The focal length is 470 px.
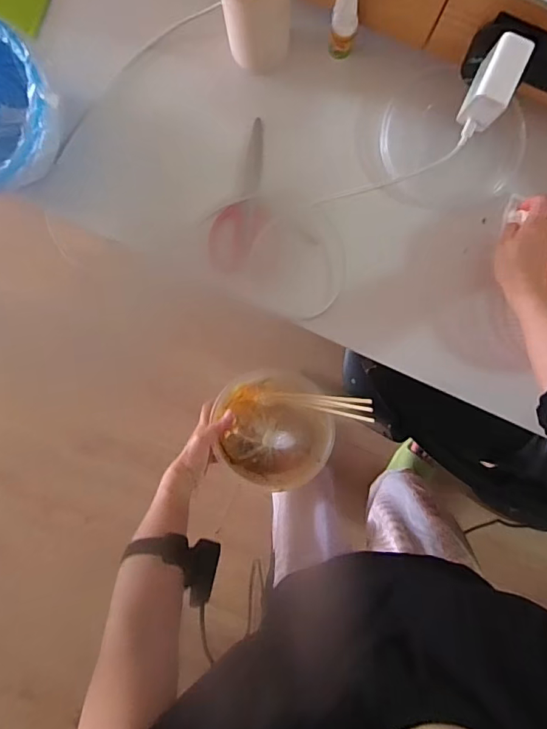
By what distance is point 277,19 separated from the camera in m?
0.514

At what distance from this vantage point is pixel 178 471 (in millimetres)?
604

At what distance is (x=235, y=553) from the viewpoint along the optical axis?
4.302ft

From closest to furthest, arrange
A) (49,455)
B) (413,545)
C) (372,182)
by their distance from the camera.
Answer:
(372,182) < (413,545) < (49,455)

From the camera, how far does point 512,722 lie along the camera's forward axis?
248 mm

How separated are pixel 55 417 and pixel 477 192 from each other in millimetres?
1314

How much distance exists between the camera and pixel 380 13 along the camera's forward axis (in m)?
0.535

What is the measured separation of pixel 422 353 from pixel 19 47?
571mm

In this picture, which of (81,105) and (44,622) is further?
(44,622)

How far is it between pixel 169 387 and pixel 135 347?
161 mm

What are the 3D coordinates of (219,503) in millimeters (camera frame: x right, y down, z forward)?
(-151, 387, 1322)

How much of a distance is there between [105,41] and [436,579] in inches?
28.54

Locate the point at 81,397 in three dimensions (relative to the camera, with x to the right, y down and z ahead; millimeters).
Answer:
(-590, 100, 1456)

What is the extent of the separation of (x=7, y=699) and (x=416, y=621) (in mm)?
1564

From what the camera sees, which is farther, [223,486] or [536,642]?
[223,486]

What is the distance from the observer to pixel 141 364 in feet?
4.688

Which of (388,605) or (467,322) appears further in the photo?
(467,322)

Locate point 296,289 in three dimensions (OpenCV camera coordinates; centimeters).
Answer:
(2.9, -9.5, 59.9)

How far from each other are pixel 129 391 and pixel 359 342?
3.298ft

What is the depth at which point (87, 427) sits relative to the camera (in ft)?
4.772

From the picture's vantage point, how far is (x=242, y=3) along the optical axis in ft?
1.592

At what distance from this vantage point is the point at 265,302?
607mm

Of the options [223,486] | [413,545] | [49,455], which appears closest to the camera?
[413,545]
